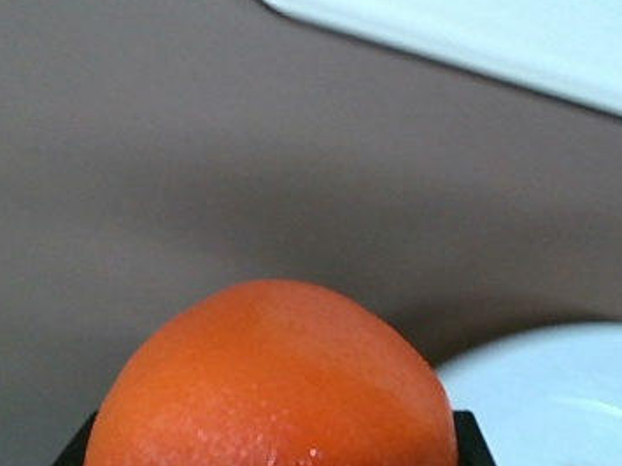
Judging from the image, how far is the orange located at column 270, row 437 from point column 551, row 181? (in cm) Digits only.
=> 18.8
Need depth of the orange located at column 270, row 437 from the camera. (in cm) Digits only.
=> 11.7
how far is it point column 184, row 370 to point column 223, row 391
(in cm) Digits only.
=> 0.9
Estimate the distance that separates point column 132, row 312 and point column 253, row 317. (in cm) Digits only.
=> 15.4
